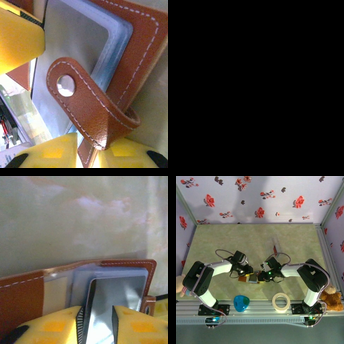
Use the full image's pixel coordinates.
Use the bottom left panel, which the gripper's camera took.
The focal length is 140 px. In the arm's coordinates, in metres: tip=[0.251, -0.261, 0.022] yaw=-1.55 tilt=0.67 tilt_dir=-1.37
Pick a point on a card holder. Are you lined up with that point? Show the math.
Card holder: pixel (15, 299)
Where the gripper would land if lowered straight down: (97, 303)
Gap right in the image: about -0.046 m
Gap up in the image: about 0.021 m
Image right, in the arm's axes = (cos(yaw), sin(yaw)) = (cos(-1.55), sin(-1.55)) = (0.021, -1.000)
Image up, in the arm's axes = (-sin(yaw), cos(yaw)) = (1.000, 0.021)
Move = gap right * image right + gap up * image up = -0.046 * (0.021, -1.000) + 0.021 * (1.000, 0.021) = (0.020, 0.046) m
Target = tip + move = (0.251, -0.261) + (0.020, 0.046) = (0.271, -0.215) m
Length of the move = sqrt(0.020^2 + 0.046^2) = 0.050 m
Lined up (within 0.02 m)? 0.050 >= 0.02, so no
